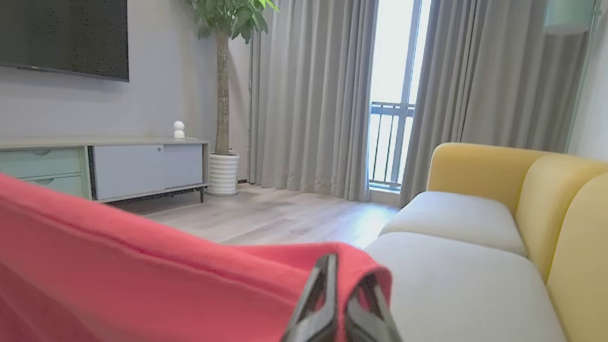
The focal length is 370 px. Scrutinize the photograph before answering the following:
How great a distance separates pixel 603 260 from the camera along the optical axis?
2.302 ft

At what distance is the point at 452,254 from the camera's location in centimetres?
102.7

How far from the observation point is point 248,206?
308.7 centimetres

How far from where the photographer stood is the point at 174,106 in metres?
3.214

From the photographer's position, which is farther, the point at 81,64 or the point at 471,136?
the point at 471,136

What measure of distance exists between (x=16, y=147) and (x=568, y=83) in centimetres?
358.4

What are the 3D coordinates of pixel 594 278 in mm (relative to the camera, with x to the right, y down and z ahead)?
(631, 226, 719)

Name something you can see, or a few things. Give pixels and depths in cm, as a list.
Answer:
- wood floor (276, 217): 278.9 cm
- TV (4, 1): 204.5 cm

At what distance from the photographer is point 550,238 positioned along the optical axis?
47.61 inches

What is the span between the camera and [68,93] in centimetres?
244.1

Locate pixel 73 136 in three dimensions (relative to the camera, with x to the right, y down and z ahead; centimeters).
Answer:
(-142.2, -20.3, 247.5)

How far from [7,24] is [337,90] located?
2.435 meters

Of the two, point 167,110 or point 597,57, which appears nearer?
point 597,57

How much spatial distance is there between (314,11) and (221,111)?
1.305 metres

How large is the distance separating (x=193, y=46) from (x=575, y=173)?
9.793 feet

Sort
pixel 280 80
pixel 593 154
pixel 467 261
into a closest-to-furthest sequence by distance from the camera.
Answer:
pixel 467 261 → pixel 593 154 → pixel 280 80

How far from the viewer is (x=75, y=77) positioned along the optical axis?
2.471 meters

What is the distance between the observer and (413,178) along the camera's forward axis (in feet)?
11.187
